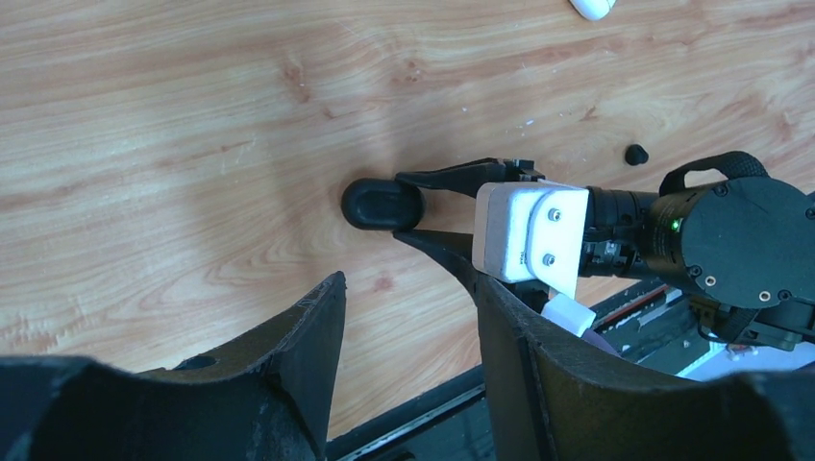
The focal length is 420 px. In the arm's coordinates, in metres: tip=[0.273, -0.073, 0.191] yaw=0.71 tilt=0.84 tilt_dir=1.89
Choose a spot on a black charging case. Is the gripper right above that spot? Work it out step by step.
Black charging case: at (382, 204)
Going straight down, the gripper lands at: (317, 226)
Offset right in the image ~ 0.043 m
Offset up in the image ~ 0.018 m
Image right, in the arm's axes = (cos(yaw), sin(yaw)) = (cos(0.71), sin(0.71)) = (0.758, 0.652)
Image up, in the arm's axes = (-sin(yaw), cos(yaw)) = (-0.652, 0.758)
Move = offset right * image right + offset up * image up = 0.043 * (0.758, 0.652) + 0.018 * (-0.652, 0.758) = (0.021, 0.042) m
Target = tip + move = (0.273, -0.073) + (0.021, 0.042) = (0.294, -0.031) m
Distance to move = sqrt(0.021**2 + 0.042**2) = 0.047 m
Lined up (within 0.02 m)? 0.047 >= 0.02, so no
